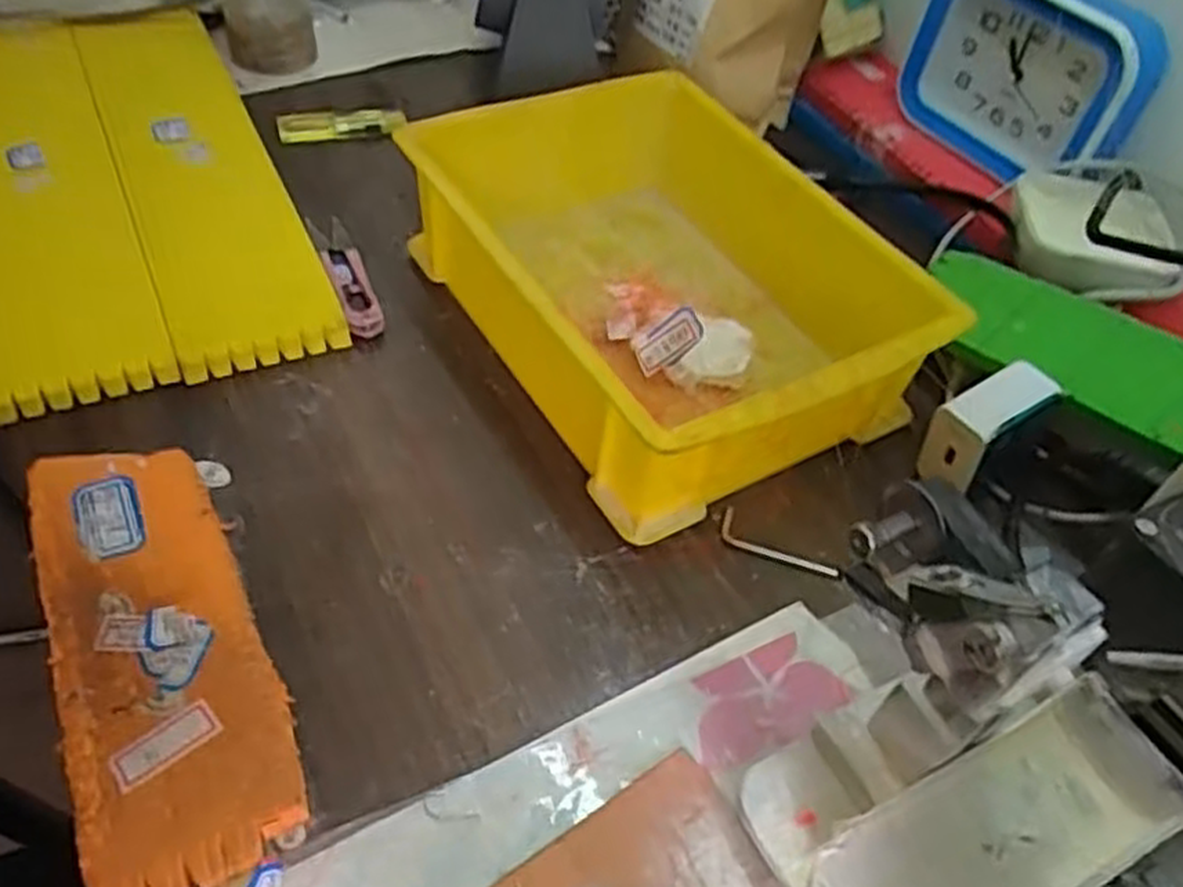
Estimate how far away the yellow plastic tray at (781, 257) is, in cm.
46.4
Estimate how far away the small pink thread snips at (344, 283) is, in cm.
49.7
